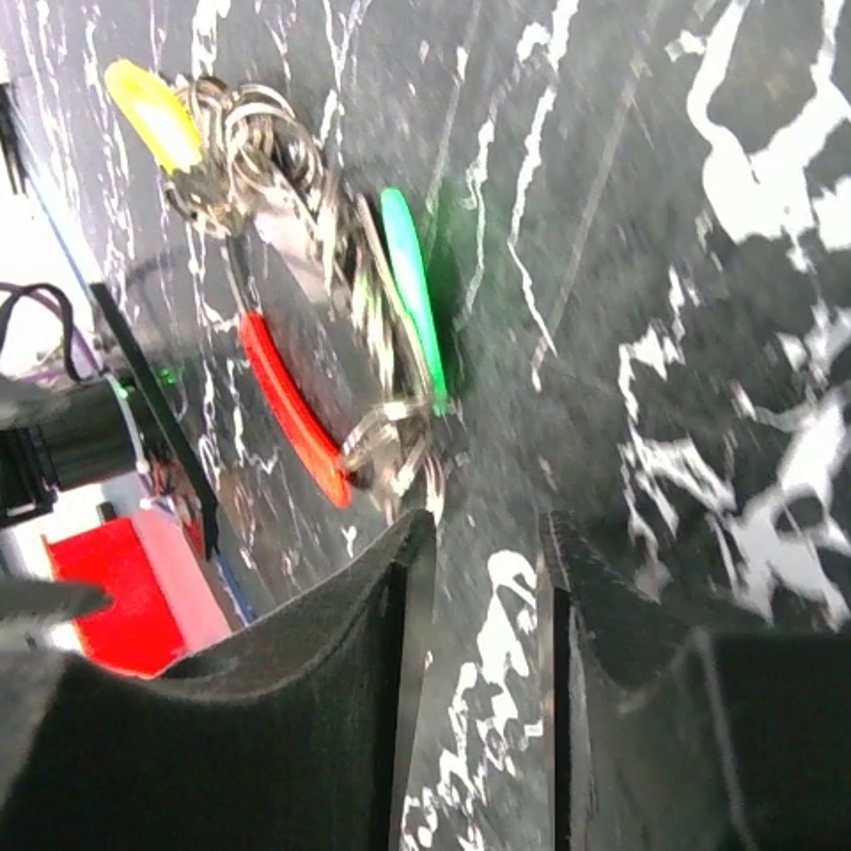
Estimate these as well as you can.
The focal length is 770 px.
**Question:** Someone ordered these by distance from the lens, farthest first: the green-tagged key at x=406, y=266, then the red plastic segment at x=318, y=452. Is that correct or wrong?
[a] wrong
[b] correct
**Answer:** a

**Question:** If the gripper was sweeping rightward in the camera view to line up with the red plastic segment and stopped now, which describes its error, stopped short or overshot?
[a] stopped short
[b] overshot
**Answer:** b

**Question:** In top-left-origin pixel coordinates, would checking whether the y of the green-tagged key at x=406, y=266 is below the y of the red plastic segment numerically return true?
[a] yes
[b] no
**Answer:** a

**Question:** If the green-tagged key at x=406, y=266 were put where the red plastic segment is and the red plastic segment where the green-tagged key at x=406, y=266 is, would the red plastic segment be moving away from the camera?
[a] no
[b] yes
**Answer:** a

